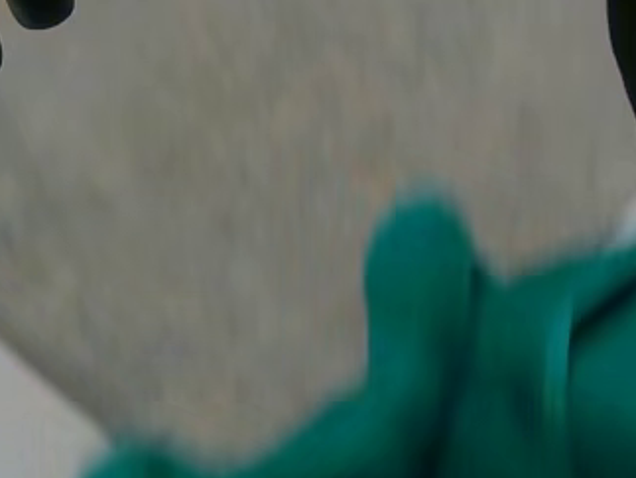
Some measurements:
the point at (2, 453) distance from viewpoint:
43.9 cm
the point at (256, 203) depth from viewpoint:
53.6 cm
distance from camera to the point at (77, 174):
51.8 cm
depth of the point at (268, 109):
53.1 cm
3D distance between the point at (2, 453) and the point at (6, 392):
5.5 cm
